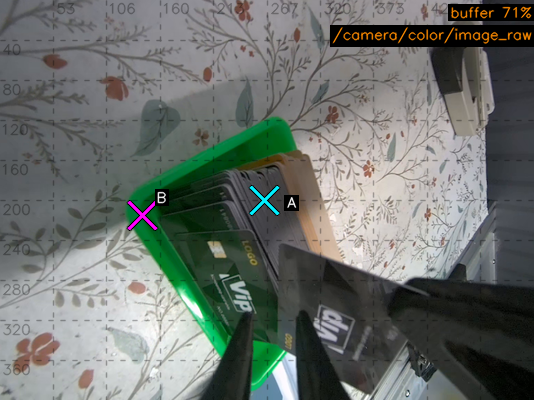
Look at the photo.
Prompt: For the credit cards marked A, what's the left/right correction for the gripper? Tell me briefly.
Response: 0.3 cm left, roughly.

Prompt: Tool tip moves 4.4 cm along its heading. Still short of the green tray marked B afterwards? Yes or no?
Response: No.

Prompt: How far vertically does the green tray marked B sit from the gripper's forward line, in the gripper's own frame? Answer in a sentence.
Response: Nudge it 3.4 cm up.

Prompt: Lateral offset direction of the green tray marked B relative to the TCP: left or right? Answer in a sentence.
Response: The answer is left.

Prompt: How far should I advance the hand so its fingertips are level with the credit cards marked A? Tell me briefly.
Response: 5.0 cm or so.

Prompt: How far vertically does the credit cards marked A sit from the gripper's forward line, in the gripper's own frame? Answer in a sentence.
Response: You need 2.8 cm up.

